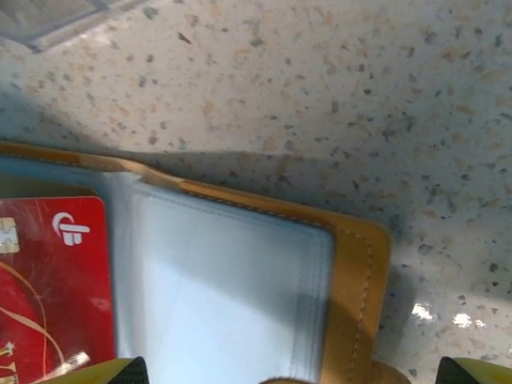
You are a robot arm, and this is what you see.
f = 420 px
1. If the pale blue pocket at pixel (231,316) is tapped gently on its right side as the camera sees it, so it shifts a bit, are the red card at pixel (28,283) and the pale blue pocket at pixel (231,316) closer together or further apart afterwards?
closer together
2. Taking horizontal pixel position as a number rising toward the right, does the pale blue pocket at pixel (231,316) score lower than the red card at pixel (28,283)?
no
